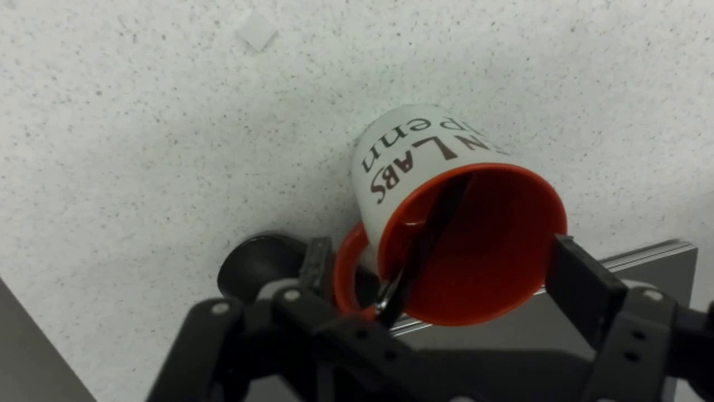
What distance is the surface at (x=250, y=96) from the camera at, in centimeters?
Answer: 22.9 cm
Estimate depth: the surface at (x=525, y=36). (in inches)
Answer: 9.2 in
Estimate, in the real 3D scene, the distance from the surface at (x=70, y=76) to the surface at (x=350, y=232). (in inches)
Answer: 6.9 in
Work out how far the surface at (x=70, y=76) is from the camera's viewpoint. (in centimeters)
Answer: 21.2 cm
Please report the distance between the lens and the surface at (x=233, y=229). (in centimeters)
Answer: 26.4 cm
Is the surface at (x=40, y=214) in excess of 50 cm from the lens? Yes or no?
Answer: no
